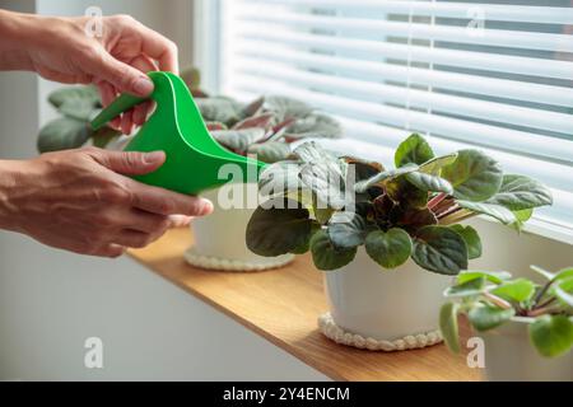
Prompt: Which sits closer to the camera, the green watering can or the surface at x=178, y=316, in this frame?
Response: green watering can

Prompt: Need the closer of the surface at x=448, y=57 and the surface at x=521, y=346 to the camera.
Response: surface at x=521, y=346

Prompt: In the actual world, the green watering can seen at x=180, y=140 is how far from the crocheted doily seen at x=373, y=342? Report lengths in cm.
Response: 29

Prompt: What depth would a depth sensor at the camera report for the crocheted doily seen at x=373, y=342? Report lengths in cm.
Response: 137

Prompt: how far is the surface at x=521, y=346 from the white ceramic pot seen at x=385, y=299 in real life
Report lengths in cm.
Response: 19

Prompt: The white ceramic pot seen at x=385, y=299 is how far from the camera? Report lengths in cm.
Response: 136

